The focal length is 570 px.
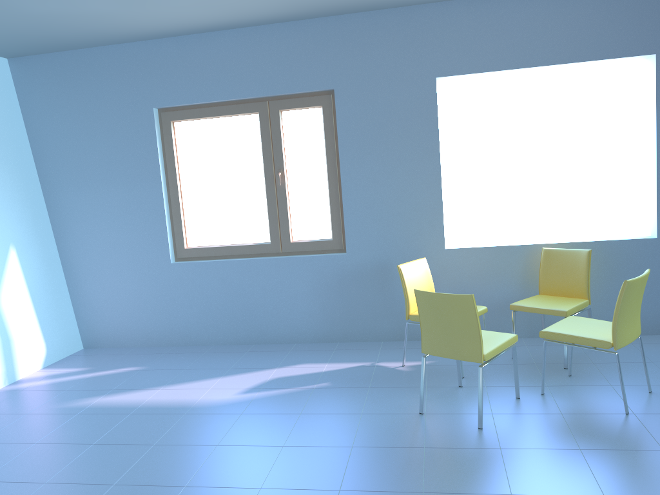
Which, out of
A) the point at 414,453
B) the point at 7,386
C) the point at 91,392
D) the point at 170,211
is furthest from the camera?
the point at 170,211

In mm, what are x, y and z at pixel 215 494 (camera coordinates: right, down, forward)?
(-498, 1075, 2486)

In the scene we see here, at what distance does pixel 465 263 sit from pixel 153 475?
2.65 m

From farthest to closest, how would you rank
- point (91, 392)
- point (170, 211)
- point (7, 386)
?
point (170, 211)
point (7, 386)
point (91, 392)

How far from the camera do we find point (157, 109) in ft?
15.3

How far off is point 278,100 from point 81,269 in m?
2.23

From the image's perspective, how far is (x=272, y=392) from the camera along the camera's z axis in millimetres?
3619

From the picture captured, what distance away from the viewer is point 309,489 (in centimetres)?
247

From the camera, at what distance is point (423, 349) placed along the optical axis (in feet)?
10.2

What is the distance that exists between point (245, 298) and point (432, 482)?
2.56 m

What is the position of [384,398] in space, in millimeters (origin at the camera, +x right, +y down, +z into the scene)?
(323, 896, 3387)

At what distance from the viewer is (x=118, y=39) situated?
4.43 metres

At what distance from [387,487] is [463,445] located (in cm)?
51

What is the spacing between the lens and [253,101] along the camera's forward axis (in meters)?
4.51

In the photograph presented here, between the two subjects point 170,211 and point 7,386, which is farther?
point 170,211

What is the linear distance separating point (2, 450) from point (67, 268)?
2.10m

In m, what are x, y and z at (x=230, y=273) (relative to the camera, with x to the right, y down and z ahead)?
(-0.81, 0.21, 4.66)

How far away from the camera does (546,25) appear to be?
3992 millimetres

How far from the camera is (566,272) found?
3.96m

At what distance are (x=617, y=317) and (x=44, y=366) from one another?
4113 mm

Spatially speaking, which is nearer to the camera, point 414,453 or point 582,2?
point 414,453

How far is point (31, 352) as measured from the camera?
442 centimetres

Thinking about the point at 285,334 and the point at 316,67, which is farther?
the point at 285,334
